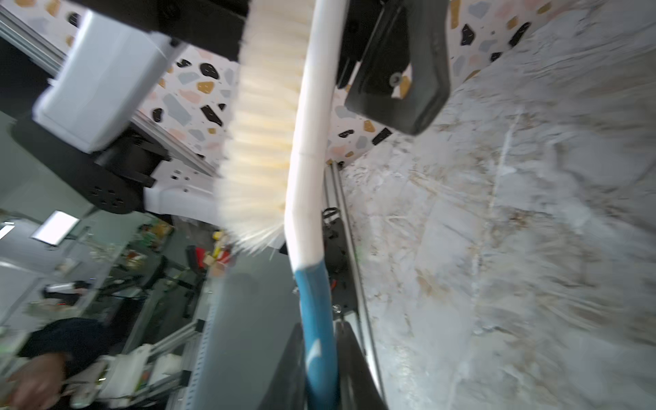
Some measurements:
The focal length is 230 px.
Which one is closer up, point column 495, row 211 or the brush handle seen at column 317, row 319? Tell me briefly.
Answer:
The brush handle seen at column 317, row 319.
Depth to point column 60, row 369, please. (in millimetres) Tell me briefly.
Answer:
Roughly 598 mm from the viewpoint.
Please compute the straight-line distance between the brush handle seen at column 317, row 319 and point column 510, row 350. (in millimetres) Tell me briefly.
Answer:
Somewhere around 299 mm.
